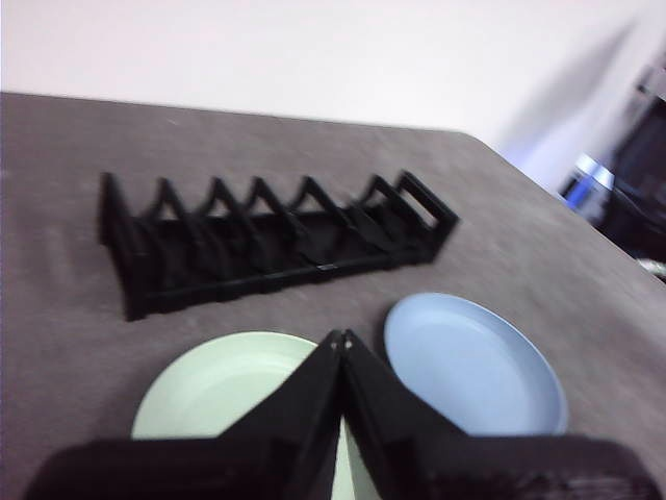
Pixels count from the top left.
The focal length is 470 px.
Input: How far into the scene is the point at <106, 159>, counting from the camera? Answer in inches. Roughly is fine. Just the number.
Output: 23
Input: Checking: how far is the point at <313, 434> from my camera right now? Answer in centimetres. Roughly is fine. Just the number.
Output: 9
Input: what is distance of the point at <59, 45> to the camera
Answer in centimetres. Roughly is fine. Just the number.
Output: 63
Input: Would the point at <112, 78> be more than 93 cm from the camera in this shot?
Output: no
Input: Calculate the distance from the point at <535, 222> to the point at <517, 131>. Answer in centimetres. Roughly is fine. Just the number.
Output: 52
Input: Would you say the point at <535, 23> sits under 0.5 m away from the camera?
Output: no
